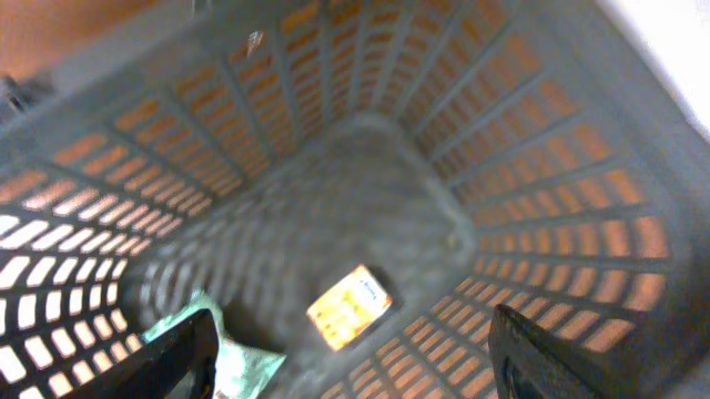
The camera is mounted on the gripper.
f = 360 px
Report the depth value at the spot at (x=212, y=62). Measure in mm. 202 mm
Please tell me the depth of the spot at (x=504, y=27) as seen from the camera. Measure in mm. 225 mm
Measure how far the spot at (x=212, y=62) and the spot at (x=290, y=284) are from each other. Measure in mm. 258 mm
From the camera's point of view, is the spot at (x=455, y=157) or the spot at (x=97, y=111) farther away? The spot at (x=455, y=157)
